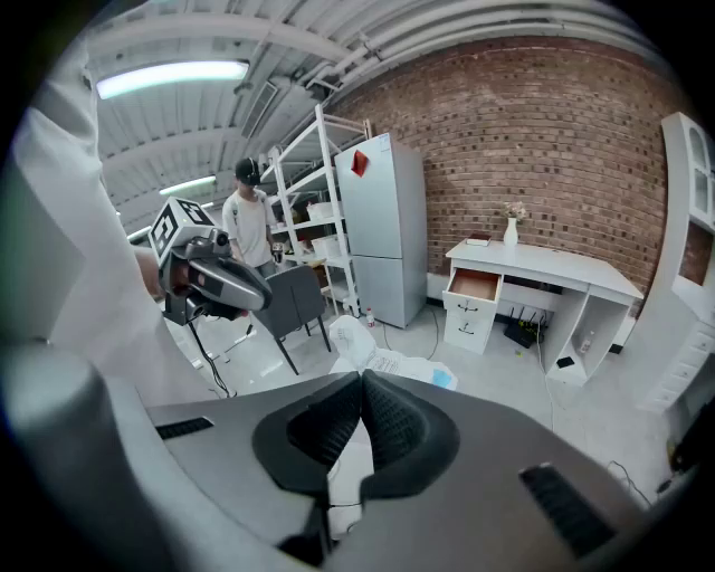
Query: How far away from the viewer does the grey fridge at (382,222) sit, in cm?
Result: 130.9 centimeters
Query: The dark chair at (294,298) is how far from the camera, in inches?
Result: 41.7 inches
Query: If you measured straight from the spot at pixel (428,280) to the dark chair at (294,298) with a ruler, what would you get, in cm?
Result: 150.8 centimeters
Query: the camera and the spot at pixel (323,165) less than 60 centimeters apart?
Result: no
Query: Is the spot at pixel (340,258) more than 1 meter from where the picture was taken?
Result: yes
